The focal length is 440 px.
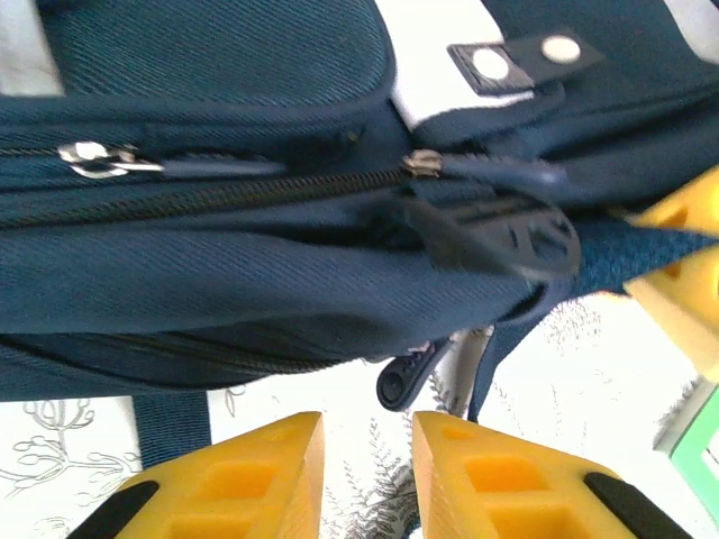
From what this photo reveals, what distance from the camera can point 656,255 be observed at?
0.311 ft

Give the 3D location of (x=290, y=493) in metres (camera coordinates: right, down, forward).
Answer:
(-0.011, 0.034, 0.065)

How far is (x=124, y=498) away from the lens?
0.201ft

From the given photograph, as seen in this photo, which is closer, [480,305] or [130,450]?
[480,305]

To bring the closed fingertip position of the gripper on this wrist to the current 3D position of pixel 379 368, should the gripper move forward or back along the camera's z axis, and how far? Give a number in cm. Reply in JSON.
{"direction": "forward", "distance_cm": 10.4}

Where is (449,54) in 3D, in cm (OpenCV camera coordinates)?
(3.1, -7.7, 15.5)

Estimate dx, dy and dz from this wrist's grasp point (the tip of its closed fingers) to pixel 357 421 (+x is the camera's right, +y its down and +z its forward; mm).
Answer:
(-4, 31, 95)

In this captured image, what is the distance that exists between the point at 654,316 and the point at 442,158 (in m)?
0.066

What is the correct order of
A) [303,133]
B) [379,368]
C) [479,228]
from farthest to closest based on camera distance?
1. [379,368]
2. [303,133]
3. [479,228]

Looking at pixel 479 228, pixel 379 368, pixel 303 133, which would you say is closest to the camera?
pixel 479 228

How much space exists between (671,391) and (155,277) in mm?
298

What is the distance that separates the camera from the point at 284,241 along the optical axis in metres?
0.089

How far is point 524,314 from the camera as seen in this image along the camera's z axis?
96 millimetres

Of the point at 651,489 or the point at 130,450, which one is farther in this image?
the point at 651,489

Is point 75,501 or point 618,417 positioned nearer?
point 75,501

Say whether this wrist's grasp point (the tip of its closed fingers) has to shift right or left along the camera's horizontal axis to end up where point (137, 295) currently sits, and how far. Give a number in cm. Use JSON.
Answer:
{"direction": "left", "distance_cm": 4.5}

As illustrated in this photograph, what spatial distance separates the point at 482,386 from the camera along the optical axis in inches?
8.06

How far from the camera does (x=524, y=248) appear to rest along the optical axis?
78 millimetres

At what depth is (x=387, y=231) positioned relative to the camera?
97 mm

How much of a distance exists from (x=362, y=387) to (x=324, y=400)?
0.059ft

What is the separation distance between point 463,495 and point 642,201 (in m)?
0.115

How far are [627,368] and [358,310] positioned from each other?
0.232m

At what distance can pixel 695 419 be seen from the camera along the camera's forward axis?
0.815ft

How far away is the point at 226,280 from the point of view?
84 mm

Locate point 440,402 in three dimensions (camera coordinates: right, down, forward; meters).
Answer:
(0.036, 0.062, 0.206)

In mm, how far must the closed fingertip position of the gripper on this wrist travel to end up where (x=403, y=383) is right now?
34
